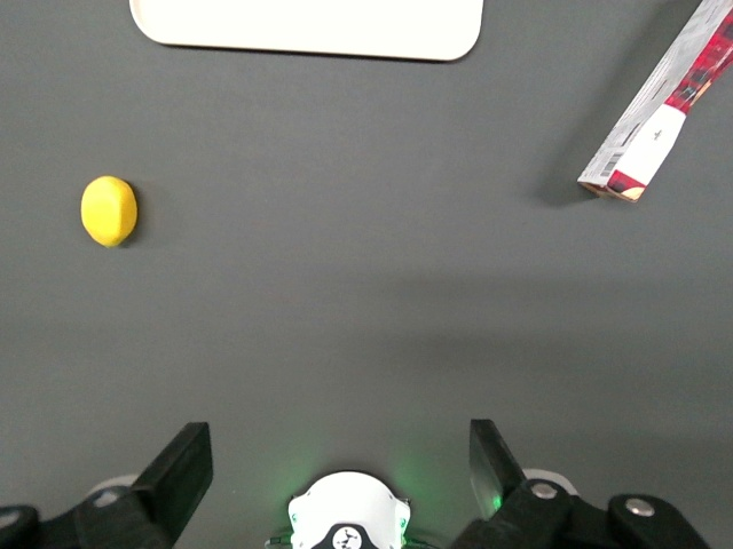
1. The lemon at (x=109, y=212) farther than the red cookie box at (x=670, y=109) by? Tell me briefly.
Close to 7.8cm.
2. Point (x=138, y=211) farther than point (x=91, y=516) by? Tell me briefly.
Close to 44.7cm.
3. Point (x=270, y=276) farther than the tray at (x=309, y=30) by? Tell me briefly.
Close to 8.9cm.
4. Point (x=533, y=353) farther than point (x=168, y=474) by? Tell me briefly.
Close to 47.0cm.
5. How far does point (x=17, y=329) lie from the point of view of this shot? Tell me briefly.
It's about 59.7cm away.
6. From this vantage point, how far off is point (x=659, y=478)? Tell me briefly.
The depth is 64.2cm.
